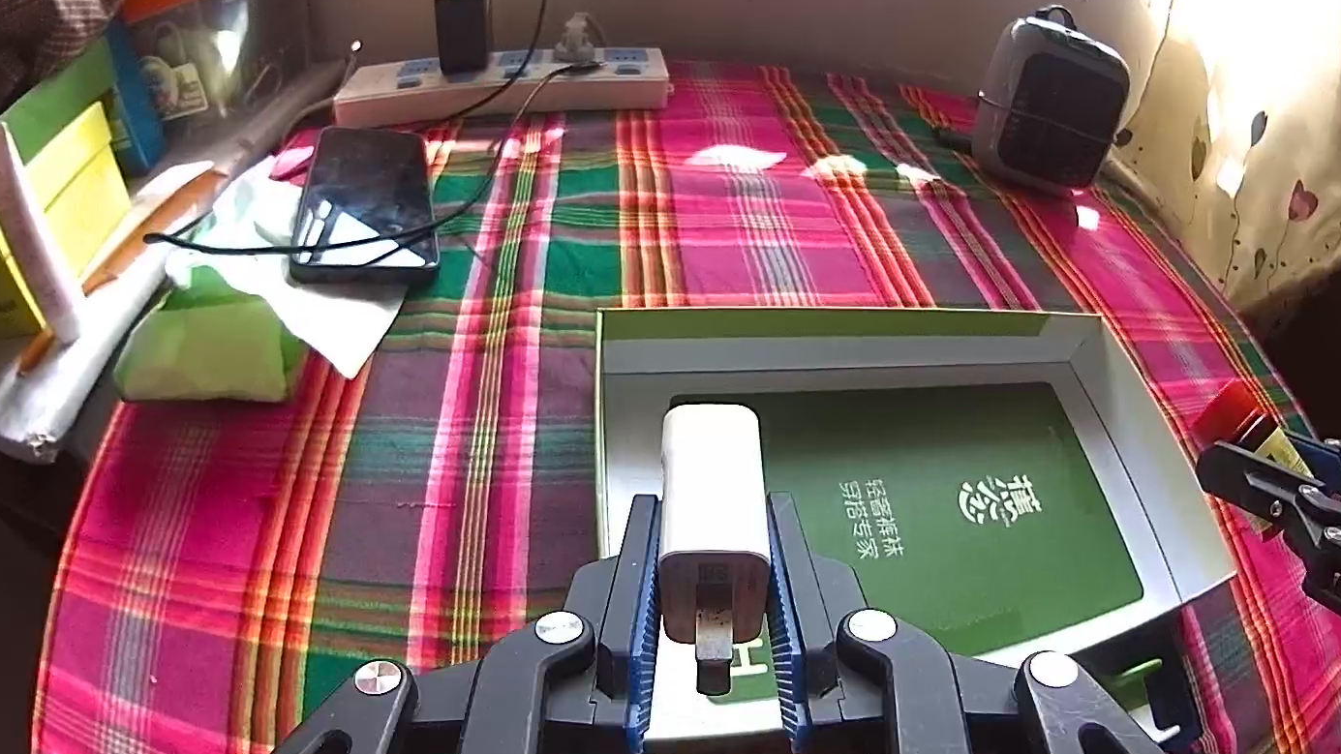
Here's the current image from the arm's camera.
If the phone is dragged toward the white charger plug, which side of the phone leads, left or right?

Right.

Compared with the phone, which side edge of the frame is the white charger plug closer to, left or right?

Right.

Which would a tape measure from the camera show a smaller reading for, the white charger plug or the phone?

The white charger plug.

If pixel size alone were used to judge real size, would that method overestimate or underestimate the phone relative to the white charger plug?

Underestimate.

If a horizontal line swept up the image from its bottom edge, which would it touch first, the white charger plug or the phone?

The white charger plug.

